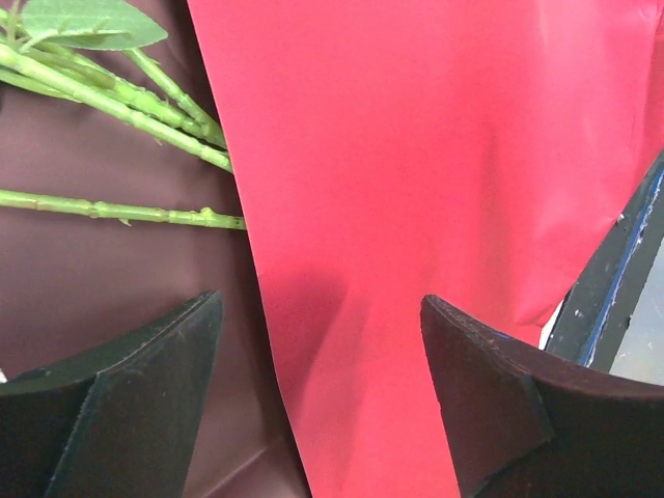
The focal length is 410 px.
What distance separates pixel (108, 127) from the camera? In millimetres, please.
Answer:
Looks like 137 mm.
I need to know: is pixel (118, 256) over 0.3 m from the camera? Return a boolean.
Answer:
false
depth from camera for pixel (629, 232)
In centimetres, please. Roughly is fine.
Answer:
Estimated at 36 cm.
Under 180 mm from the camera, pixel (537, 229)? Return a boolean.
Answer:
false
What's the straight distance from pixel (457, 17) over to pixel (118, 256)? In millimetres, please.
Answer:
Around 186 mm.
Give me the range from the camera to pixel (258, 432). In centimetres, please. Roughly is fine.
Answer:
It's about 19 cm away.
